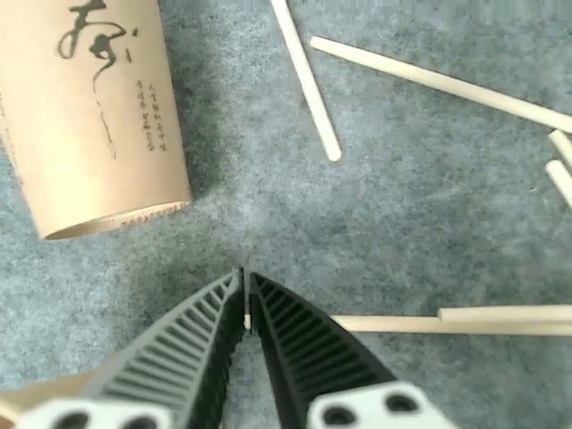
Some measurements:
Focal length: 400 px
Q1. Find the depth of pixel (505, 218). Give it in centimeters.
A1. 14.4

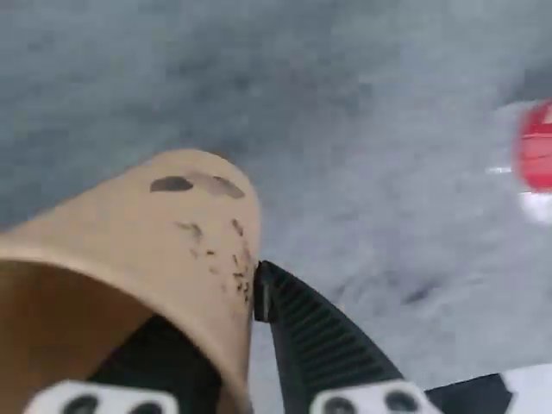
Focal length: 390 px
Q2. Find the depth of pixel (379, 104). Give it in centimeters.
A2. 25.4

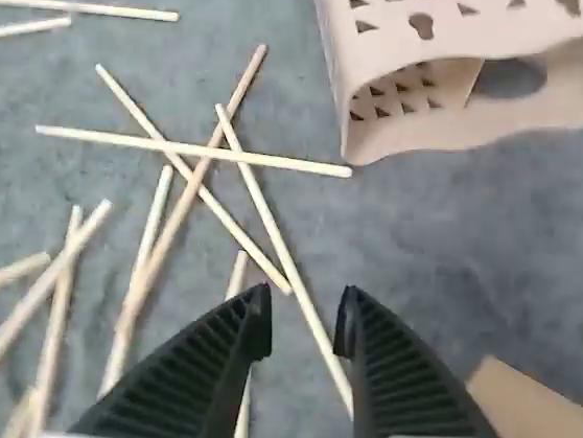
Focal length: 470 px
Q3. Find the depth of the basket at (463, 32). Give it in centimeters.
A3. 20.7

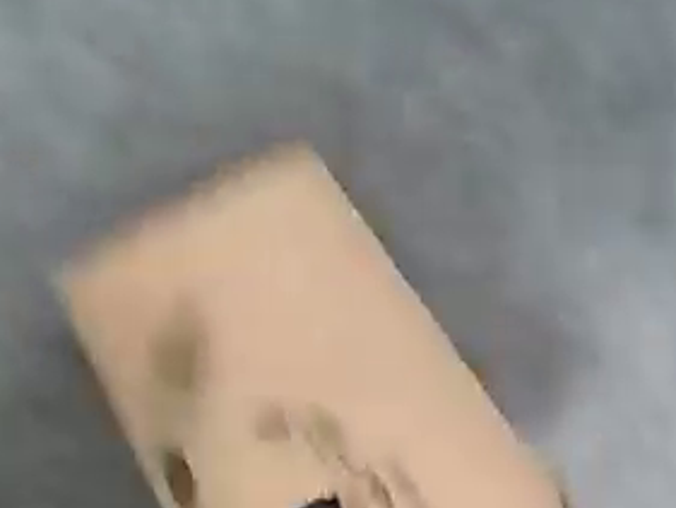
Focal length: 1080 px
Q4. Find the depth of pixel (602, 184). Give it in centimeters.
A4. 24.3

